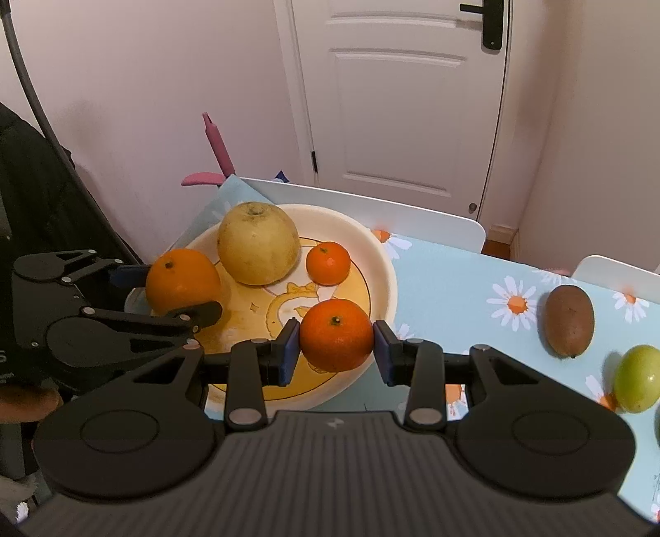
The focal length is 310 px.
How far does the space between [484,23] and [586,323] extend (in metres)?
0.944

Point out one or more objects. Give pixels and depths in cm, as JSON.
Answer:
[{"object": "tangerine", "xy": [336, 335], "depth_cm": 12.5}, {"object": "table", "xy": [449, 289], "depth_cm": 25.6}]

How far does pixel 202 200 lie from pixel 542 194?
114.4cm

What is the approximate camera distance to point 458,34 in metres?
0.729

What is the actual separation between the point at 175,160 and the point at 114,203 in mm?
224

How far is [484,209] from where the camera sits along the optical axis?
3.924ft

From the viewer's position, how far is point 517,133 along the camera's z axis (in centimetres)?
89.3

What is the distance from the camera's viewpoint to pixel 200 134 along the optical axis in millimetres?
806

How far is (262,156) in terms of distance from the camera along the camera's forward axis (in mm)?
1117

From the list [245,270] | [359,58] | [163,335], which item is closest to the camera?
[163,335]

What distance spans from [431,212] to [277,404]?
0.204m

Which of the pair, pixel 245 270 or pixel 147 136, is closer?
pixel 245 270

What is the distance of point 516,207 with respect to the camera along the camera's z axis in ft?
3.688

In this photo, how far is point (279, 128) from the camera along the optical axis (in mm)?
1155

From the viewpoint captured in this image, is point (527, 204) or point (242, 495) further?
point (527, 204)

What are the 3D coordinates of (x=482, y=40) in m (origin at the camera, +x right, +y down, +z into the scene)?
(0.469, -0.698, 0.711)

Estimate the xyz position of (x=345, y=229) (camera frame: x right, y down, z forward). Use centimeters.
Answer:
(0.9, -2.8, 27.4)

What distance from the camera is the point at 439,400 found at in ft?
0.209
